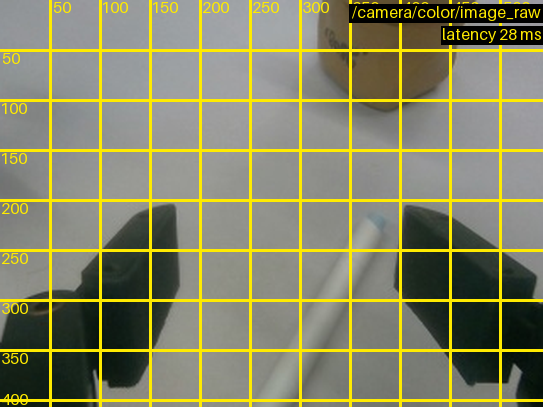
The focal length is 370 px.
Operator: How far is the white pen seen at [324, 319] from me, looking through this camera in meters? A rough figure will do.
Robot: about 0.16 m
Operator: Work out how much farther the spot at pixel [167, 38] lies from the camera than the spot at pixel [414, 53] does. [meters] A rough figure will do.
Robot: about 0.10 m
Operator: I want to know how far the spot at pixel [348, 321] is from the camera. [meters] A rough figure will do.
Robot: about 0.16 m
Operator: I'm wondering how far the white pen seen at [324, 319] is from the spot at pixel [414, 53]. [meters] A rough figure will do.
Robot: about 0.14 m
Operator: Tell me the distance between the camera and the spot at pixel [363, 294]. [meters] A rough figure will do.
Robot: about 0.17 m
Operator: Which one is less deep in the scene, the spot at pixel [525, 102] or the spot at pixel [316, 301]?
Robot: the spot at pixel [316, 301]
